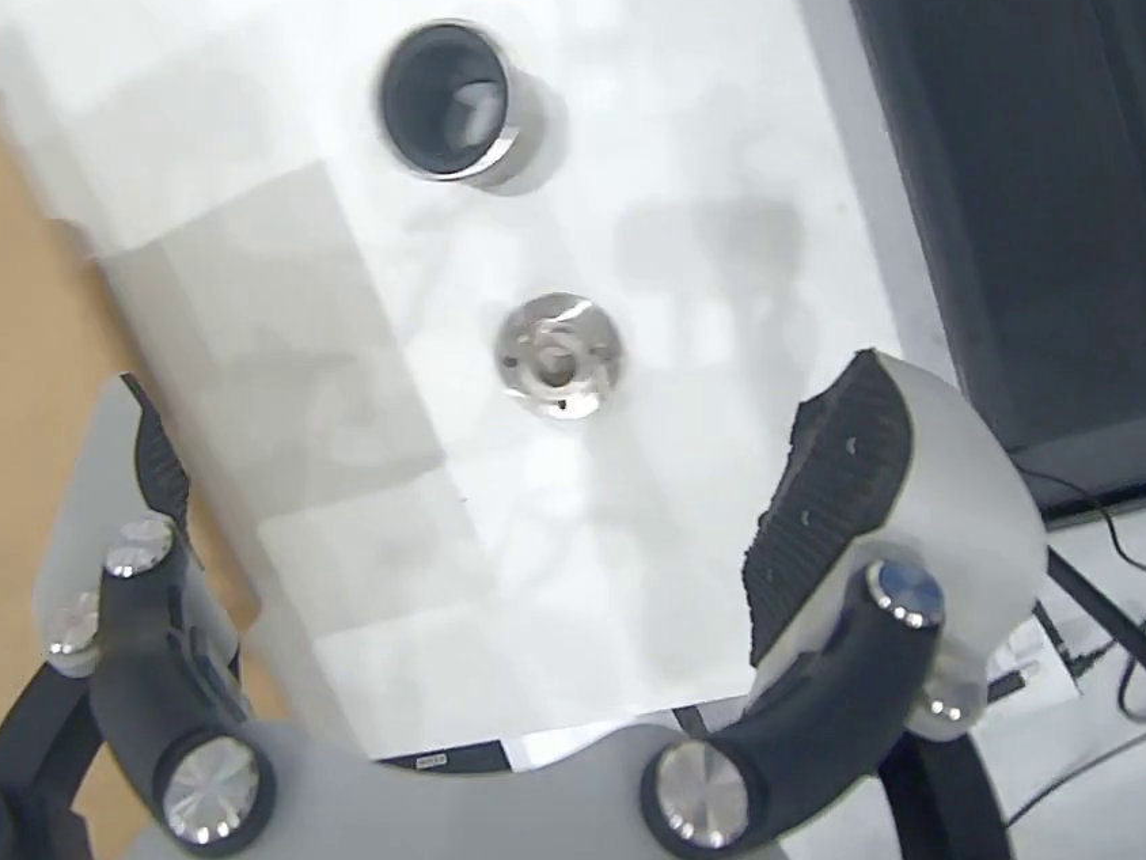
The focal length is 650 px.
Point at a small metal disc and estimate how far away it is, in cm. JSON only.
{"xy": [562, 360], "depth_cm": 29.2}
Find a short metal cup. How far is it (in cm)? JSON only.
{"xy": [455, 109], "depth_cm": 25.2}
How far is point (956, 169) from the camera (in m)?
0.709
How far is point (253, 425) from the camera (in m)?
0.331
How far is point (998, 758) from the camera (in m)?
0.870
